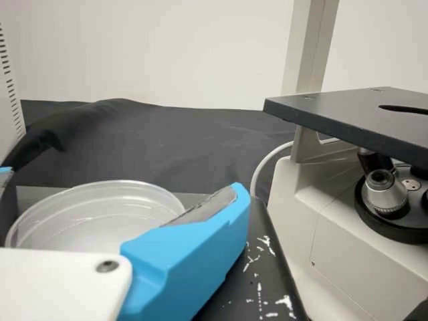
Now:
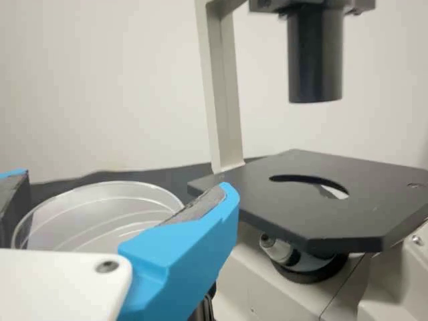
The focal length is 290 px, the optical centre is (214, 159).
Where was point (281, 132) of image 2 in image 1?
[325, 84]
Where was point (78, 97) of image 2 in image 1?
[106, 12]
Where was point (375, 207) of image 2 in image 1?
out of view
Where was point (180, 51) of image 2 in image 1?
out of view
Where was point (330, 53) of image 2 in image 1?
out of view
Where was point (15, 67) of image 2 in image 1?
out of view
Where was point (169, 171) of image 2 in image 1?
[195, 110]
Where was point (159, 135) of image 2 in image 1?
[189, 69]
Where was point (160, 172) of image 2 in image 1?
[185, 110]
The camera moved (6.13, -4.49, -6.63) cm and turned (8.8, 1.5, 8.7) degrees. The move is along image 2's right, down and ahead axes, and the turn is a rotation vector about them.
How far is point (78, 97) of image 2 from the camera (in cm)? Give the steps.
Same point in image 1: (106, 12)
Lens distortion: small
Without the rotation = (106, 12) rotated by (-8.8, -1.5, -8.7) degrees = (87, 80)
Shift in y = 80 - 97 = -17 px
Pixels from centre = 80 - 159 = -79 px
Depth = (focal length * move down - pixels from centre * move ahead) / shift = (290 * (-4.49) - (-79) * (-6.63)) / (-17) = (-1302.1 - 523.77) / (-17) = -1825.87 / (-17) = 107.4 cm
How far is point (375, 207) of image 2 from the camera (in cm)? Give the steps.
Same point in image 1: out of view, so can't triangulate
Depth by eye ~ 22.6 cm
